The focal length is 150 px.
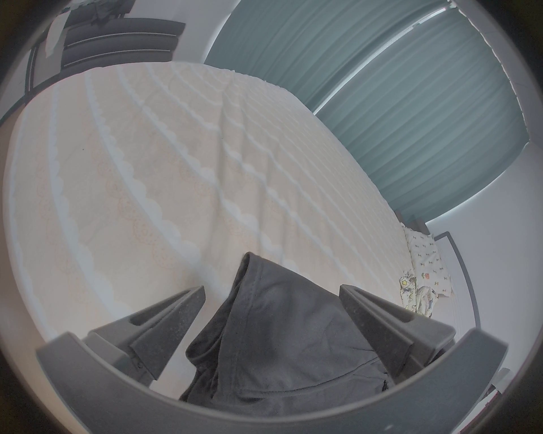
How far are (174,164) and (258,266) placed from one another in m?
0.155

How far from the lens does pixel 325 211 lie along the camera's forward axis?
31.6cm

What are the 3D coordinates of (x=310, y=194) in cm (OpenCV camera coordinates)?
(8.3, -4.8, 30.6)

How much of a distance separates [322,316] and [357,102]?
1.610 meters

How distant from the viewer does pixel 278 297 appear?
136mm

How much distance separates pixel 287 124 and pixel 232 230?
0.459 meters

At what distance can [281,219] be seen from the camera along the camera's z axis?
8.68 inches

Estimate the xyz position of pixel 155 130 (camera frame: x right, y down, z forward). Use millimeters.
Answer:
(-162, -122, 154)

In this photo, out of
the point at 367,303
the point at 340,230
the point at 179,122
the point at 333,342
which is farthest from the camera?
the point at 340,230

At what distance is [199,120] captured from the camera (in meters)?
0.214

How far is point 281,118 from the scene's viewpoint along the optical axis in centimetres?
45.9

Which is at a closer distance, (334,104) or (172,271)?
(172,271)

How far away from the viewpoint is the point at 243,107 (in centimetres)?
33.6

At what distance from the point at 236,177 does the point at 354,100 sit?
1515mm

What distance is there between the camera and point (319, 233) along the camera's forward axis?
0.860 feet

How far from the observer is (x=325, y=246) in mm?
256

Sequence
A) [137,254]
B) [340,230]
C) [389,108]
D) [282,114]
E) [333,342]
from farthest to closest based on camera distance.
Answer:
[389,108] > [282,114] > [340,230] > [333,342] > [137,254]

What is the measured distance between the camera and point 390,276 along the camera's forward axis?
409mm

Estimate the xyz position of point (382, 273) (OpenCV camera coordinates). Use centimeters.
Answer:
(34.6, 17.5, 37.2)

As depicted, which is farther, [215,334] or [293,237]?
[293,237]

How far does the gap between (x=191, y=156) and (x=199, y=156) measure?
0.033 ft

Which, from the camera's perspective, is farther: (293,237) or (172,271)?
(293,237)

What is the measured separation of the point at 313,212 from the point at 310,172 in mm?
135
